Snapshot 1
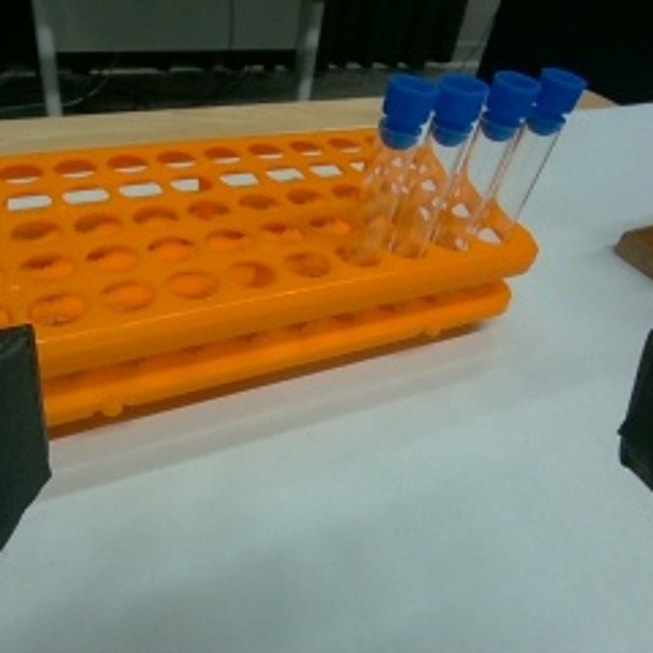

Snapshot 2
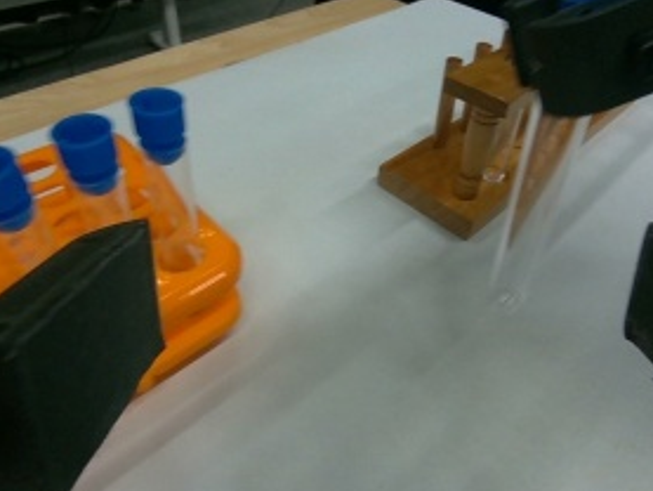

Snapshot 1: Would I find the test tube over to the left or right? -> Right.
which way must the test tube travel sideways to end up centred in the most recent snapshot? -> Right.
